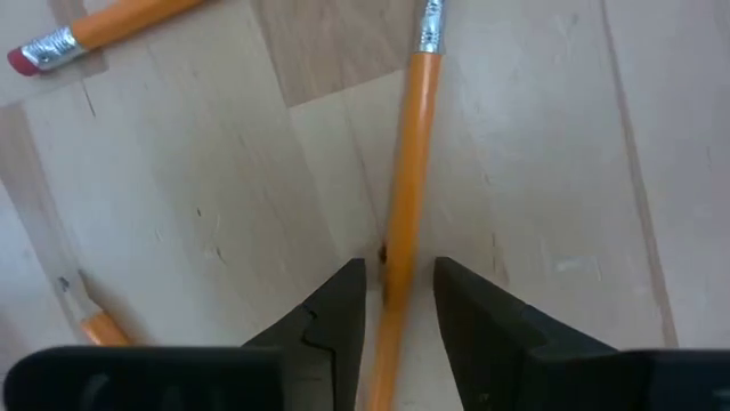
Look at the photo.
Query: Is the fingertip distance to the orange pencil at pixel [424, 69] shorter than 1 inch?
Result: No.
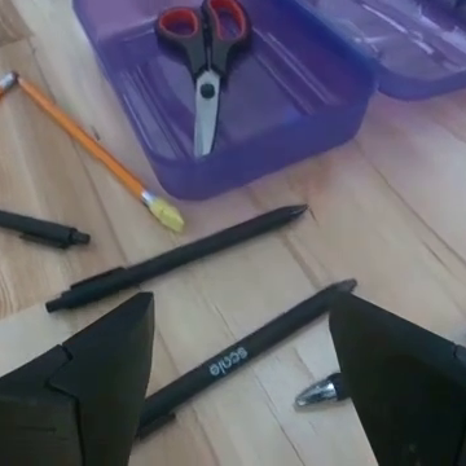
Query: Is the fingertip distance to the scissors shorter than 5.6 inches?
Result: No.
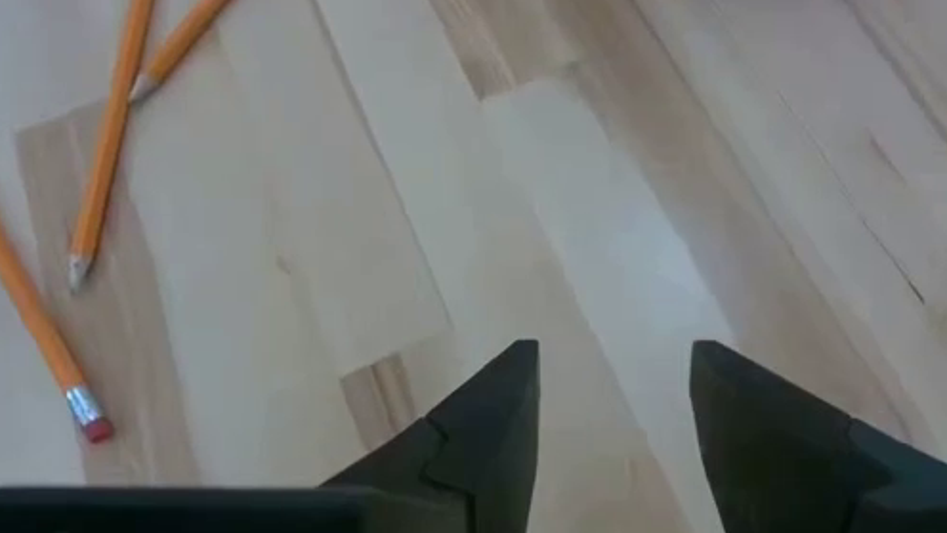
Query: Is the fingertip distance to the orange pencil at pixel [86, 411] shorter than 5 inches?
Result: No.
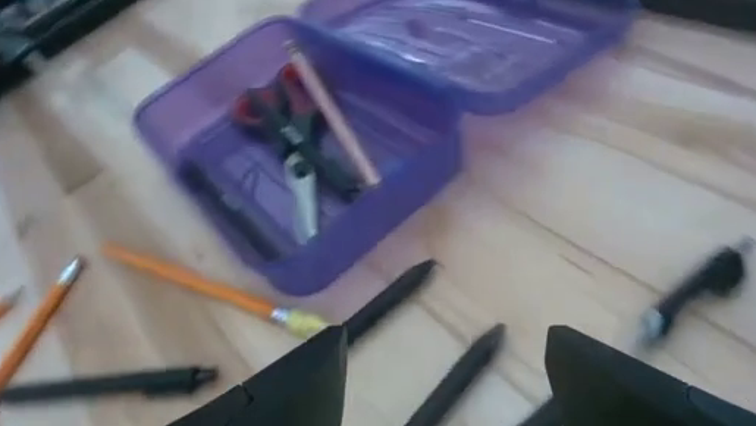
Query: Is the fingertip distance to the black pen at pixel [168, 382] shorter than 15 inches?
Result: Yes.
